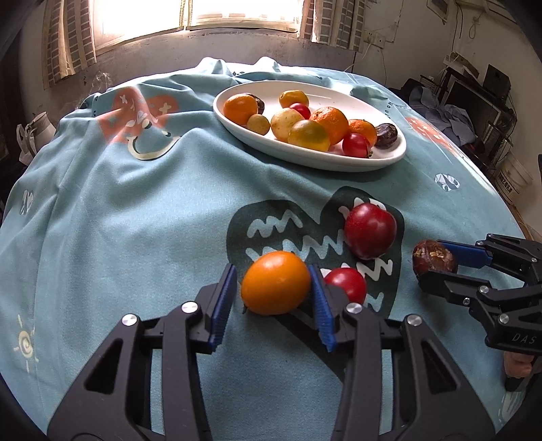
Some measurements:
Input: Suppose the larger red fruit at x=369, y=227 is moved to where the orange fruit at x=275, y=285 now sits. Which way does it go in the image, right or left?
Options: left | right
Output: left
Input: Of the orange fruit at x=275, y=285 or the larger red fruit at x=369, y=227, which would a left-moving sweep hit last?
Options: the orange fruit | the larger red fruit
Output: the orange fruit
